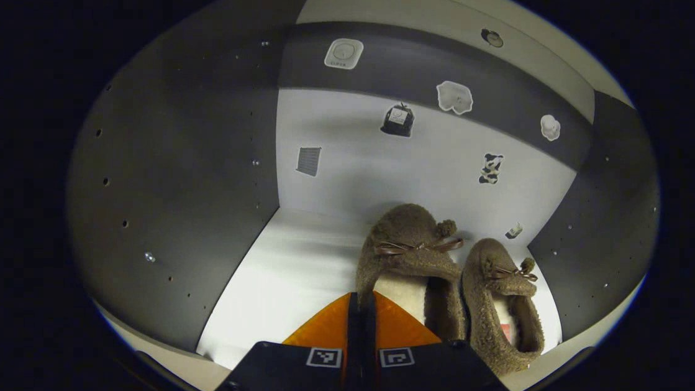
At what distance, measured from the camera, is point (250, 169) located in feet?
0.638

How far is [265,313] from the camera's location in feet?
0.542

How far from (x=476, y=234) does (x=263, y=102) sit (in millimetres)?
386

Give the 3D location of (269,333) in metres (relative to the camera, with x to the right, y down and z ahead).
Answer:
(-0.084, 0.157, 0.145)

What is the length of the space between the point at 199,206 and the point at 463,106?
0.938 ft

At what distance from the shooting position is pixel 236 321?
0.145 meters

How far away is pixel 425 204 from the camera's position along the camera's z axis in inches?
10.60

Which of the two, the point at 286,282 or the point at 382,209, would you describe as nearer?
the point at 286,282

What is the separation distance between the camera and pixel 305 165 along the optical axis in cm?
25.5

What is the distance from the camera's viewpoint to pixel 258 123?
0.182 m

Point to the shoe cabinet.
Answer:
(169, 184)

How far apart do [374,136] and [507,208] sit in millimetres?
253

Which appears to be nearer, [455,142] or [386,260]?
[386,260]

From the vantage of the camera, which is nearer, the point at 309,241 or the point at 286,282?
the point at 286,282

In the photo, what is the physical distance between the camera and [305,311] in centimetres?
17.8

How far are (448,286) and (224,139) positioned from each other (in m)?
0.228

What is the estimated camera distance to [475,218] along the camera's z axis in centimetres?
26.9

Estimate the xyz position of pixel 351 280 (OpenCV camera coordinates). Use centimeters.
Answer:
(0.4, 11.7, 22.2)
